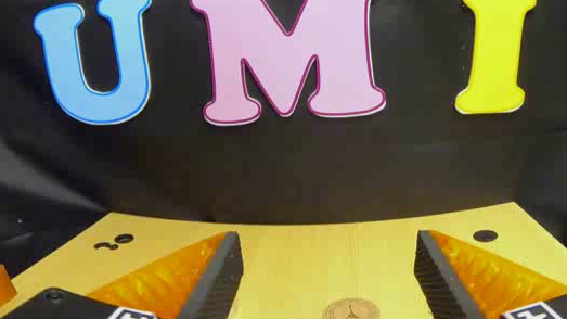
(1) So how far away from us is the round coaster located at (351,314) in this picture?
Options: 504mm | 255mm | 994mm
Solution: 504mm
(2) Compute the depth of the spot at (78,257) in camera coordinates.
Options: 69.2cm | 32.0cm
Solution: 69.2cm
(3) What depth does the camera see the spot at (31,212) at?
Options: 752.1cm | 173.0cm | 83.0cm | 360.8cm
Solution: 83.0cm
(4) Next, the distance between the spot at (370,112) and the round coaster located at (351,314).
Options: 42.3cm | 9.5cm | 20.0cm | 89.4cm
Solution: 42.3cm
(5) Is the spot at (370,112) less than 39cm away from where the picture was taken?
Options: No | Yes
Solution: No
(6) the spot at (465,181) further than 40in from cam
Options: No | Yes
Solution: No
